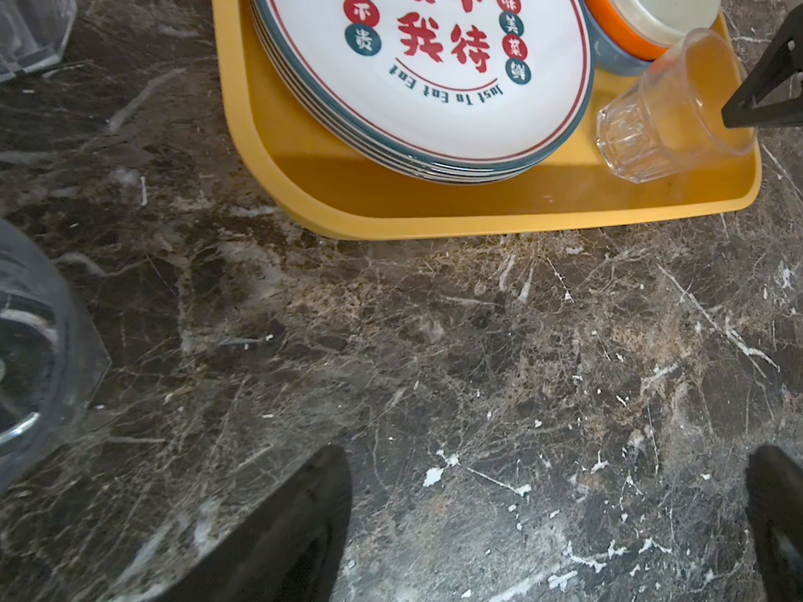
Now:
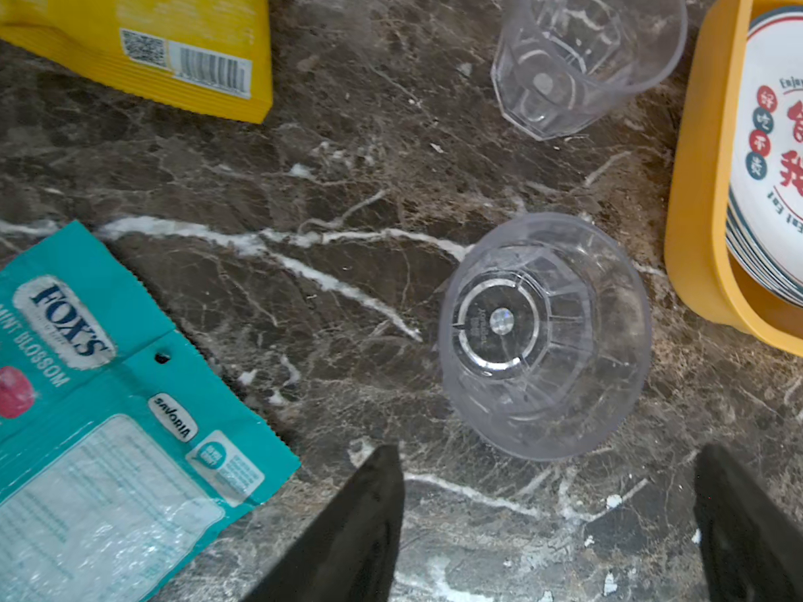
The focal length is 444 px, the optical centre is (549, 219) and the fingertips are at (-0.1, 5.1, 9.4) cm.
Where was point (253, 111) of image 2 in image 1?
out of view
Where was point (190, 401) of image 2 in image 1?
out of view
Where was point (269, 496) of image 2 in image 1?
out of view
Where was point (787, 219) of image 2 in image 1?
[424, 91]
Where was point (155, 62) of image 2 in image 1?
out of view
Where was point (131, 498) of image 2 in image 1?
out of view
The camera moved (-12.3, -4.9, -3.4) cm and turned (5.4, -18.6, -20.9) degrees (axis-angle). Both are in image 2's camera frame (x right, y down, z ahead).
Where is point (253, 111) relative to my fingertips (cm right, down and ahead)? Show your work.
Same point in image 1: out of view, so can't triangulate
Depth: about 20.7 cm
Right of the camera: about -13.8 cm
Down from the camera: about -4.7 cm
Offset = (right, down, depth) - fingertips = (-13.8, -4.7, 20.7) - (-0.1, 5.1, 9.4) = (-13.7, -9.8, 11.3) cm
Is that point where the fingertips would close? no
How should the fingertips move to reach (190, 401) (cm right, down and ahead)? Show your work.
Same point in image 1: out of view, so can't triangulate
Depth: about 18.9 cm
Right of the camera: about -15.3 cm
Down from the camera: about 7.2 cm
Offset = (right, down, depth) - fingertips = (-15.3, 7.2, 18.9) - (-0.1, 5.1, 9.4) = (-15.2, 2.1, 9.5) cm
Is that point where the fingertips would close? no
